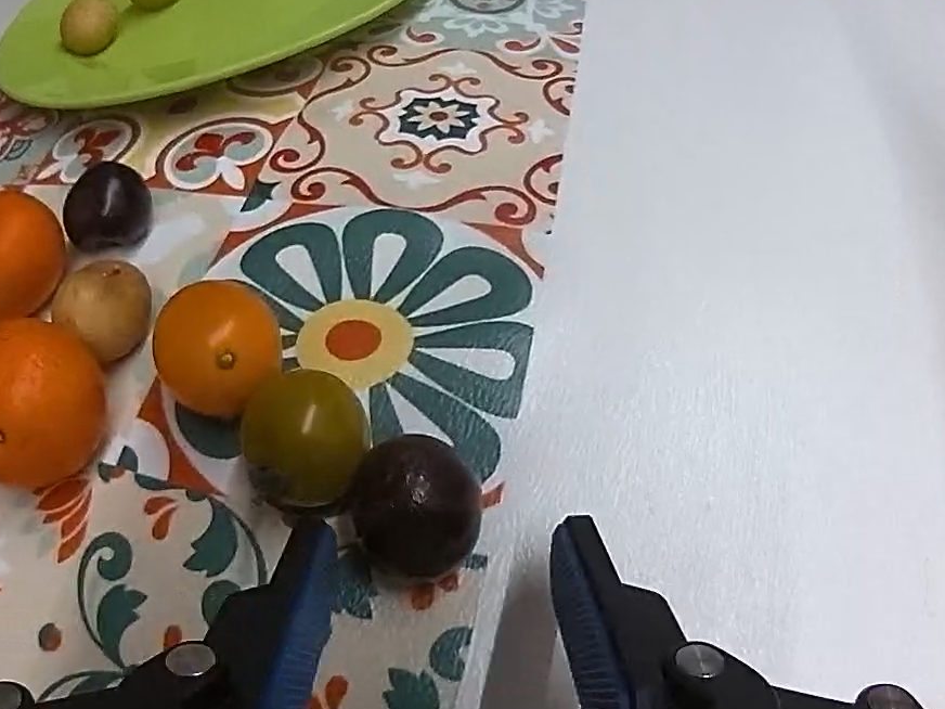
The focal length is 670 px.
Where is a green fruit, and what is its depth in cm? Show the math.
Location: (305, 437)
Opposite edges: (240, 437), (370, 437)
Size in pixels = 370 − 240 = 130 px
Real size ≈ 2.7 cm
Distance from the camera = focal length × real size ÷ size in pixels = 670 × 2.7 ÷ 130 = 13.9 cm
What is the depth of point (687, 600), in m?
0.129
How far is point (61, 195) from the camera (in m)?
0.207
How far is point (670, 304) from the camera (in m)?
0.170
